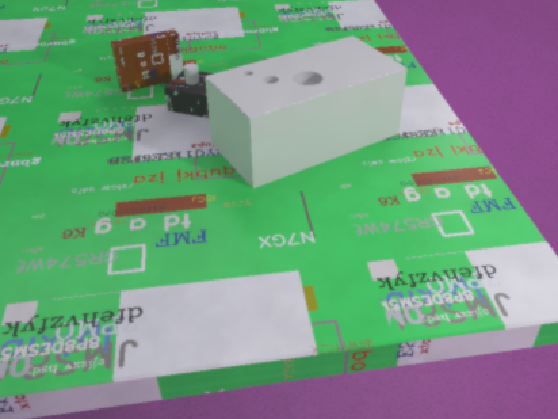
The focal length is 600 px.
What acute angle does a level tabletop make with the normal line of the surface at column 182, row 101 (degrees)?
0°
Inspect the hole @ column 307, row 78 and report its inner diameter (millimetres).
28 mm
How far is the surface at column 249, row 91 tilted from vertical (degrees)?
90°
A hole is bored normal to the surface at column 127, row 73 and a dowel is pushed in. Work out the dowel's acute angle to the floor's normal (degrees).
89°
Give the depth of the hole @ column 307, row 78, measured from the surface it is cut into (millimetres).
11 mm
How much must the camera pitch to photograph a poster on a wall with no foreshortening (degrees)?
40°
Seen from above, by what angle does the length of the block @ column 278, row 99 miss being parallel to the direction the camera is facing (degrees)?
59°
